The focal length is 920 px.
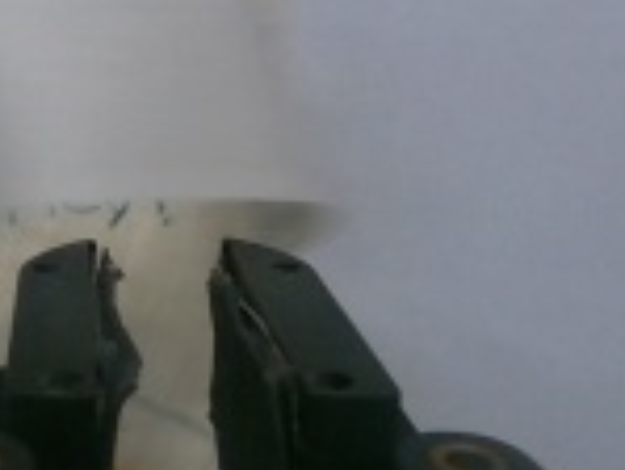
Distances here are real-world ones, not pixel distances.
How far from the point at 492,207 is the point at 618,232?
0.024 meters

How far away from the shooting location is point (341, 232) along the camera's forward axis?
0.593 ft

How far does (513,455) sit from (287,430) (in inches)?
0.71

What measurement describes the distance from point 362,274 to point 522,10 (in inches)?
3.27

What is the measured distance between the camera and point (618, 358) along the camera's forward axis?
0.179m

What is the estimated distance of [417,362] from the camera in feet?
0.554

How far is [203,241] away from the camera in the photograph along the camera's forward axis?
17.0cm

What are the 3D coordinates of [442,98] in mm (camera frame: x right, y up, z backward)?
(26, 28, -205)

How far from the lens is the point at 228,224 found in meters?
0.174

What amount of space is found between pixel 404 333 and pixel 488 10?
0.088 meters

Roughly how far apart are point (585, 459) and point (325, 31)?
4.01 inches

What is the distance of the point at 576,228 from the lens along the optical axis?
7.59 inches

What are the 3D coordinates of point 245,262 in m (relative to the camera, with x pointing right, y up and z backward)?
(-0.008, -0.003, -0.113)

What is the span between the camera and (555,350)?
0.177 meters

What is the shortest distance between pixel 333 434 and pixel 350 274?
9.9 centimetres

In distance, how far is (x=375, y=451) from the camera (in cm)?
7.9

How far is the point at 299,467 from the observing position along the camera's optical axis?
7.8cm

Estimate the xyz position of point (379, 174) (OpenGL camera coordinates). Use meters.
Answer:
(0.012, 0.012, -0.190)
